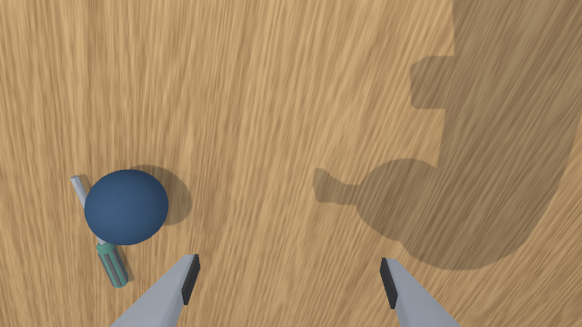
Query: Please report the distance between the fingertips and the ball near <126, 207>. Tell me briefly.
Result: 190 millimeters, roughly.
Query: How far off is the screwdriver near <104, 248> from the hand's fingertips? Tell me briefly.
Result: Roughly 294 millimeters.
Query: pointing line of jaws within 40 millimeters of point <340, 71>
Answer yes or no.
Result: No
Query: Determine the left-right offset of point <74, 11> from the fingertips. Tell me briefly.
Result: Maybe 175 millimeters left.
Query: If the end effector should aim straight at point <245, 53>, what in-plane move is needed? Answer in a sentence.
Result: You'd go 40 millimeters left and 58 millimeters up.
Query: fingertips to point <245, 53>, forward component along the gripper's pointing direction only? Tell me briefly.
Result: About 181 millimeters, forward only.
